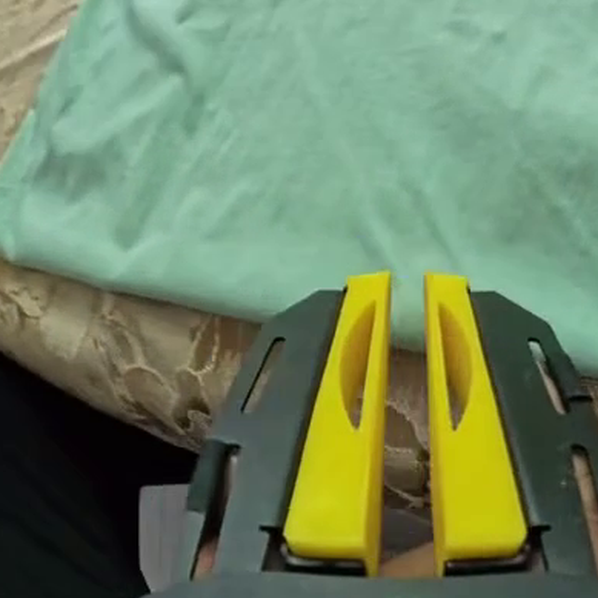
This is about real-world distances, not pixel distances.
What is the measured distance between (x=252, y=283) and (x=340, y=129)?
0.11 meters

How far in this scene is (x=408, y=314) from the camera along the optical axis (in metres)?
0.21

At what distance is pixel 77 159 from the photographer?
35.3 centimetres

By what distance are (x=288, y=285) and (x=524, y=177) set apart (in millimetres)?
142

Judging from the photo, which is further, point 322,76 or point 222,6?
point 222,6

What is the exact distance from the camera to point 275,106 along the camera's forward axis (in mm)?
284

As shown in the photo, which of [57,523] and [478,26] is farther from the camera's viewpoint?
[57,523]

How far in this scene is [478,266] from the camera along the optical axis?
20.2 centimetres

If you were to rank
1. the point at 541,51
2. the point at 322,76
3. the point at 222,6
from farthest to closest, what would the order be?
1. the point at 222,6
2. the point at 322,76
3. the point at 541,51

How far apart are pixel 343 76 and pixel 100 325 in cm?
24.9

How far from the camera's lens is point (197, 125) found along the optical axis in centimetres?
30.9

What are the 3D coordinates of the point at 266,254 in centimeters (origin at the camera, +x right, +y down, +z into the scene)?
(-1.9, -2.6, 25.4)

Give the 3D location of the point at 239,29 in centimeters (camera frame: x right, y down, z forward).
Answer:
(-6.1, -22.1, 32.4)

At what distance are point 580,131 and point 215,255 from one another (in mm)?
223

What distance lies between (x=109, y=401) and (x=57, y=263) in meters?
0.12

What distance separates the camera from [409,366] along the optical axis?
0.706ft

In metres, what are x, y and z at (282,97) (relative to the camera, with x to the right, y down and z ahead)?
(-0.017, -0.139, 0.284)

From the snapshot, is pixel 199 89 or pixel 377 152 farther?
pixel 199 89

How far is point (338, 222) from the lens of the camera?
0.794 ft

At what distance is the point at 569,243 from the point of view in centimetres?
18.1

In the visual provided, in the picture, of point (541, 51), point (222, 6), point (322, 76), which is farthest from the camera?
point (222, 6)

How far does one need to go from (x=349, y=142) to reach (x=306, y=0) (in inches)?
6.24

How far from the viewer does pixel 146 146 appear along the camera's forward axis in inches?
12.69
